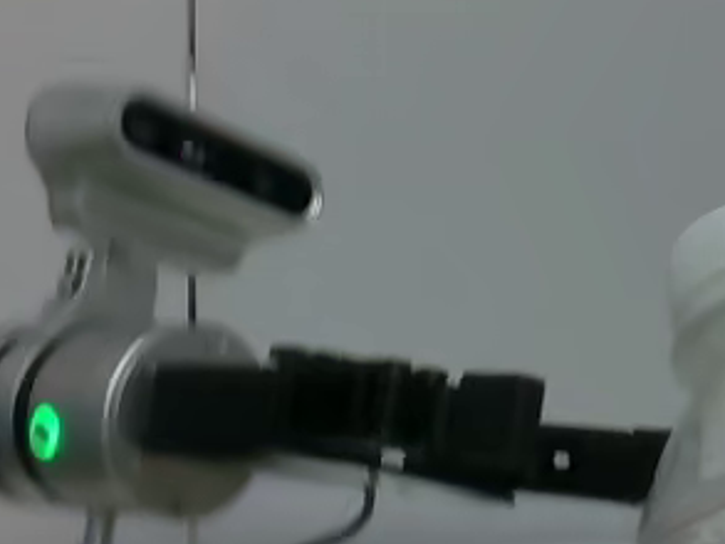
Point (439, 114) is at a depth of 82.1 cm.
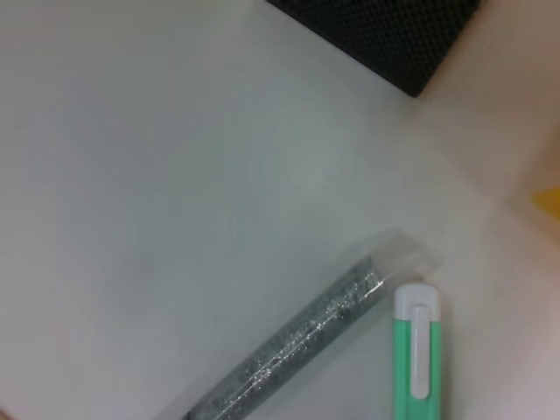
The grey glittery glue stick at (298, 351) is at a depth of 18.7 cm.
